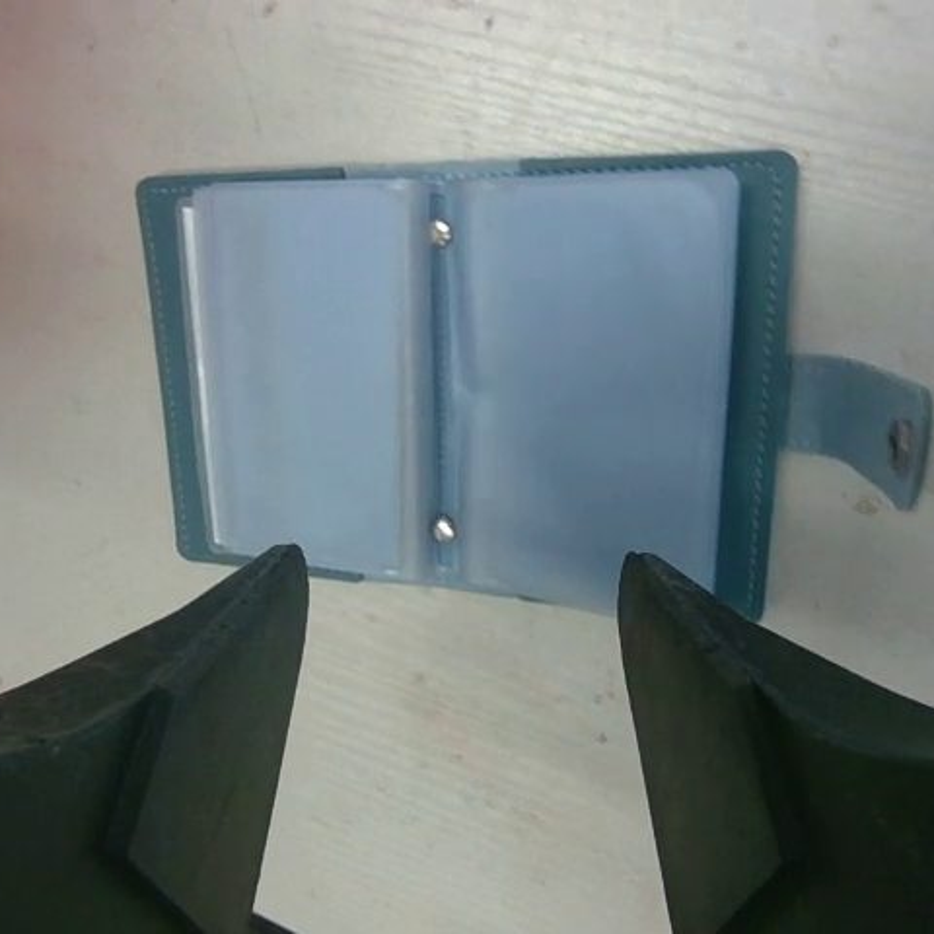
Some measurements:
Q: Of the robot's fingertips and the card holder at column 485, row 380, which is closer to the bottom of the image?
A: the robot's fingertips
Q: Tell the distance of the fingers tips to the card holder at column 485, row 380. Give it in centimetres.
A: 6.3 cm
